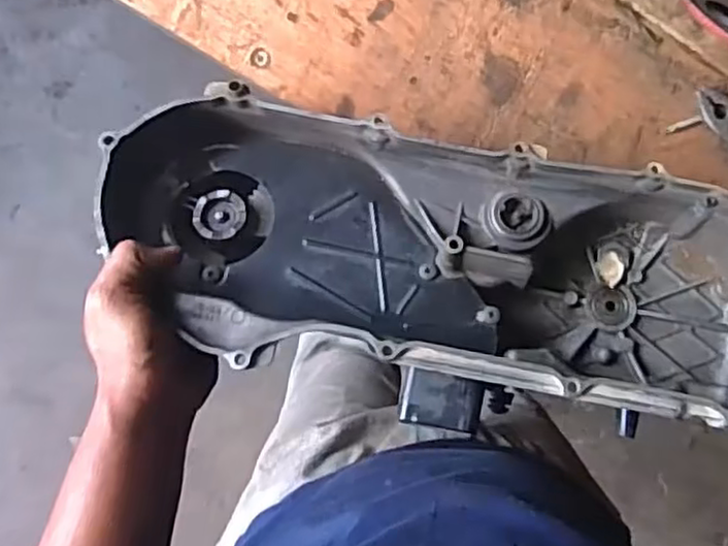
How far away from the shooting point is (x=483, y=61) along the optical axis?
51.8 centimetres

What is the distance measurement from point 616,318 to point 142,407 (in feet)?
1.062

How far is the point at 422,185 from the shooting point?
505mm

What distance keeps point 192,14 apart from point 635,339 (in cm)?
39.8

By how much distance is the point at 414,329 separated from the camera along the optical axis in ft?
1.608

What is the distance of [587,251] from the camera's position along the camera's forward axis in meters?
0.523

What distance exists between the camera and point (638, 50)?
0.507 metres

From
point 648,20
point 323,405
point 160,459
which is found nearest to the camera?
point 160,459

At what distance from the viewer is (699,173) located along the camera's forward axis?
51.2cm

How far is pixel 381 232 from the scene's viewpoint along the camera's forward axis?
507 mm

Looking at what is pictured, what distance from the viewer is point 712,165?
0.511 m

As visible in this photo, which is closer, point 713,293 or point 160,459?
point 160,459

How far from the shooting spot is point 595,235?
0.517 m

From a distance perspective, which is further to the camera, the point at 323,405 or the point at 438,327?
the point at 323,405

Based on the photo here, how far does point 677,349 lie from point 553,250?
4.67 inches

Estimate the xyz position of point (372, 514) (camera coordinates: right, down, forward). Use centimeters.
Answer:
(0.7, 12.2, 37.5)

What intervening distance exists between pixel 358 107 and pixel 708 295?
298 millimetres

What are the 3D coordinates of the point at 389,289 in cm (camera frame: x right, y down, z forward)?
(2.0, 1.0, 49.6)

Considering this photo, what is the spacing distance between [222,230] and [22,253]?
910mm

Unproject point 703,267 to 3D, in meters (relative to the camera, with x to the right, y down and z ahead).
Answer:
(0.256, -0.004, 0.510)

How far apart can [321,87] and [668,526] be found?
1188 millimetres

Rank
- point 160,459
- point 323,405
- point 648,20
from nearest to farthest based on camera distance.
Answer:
1. point 160,459
2. point 648,20
3. point 323,405

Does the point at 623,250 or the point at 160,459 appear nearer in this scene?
the point at 160,459
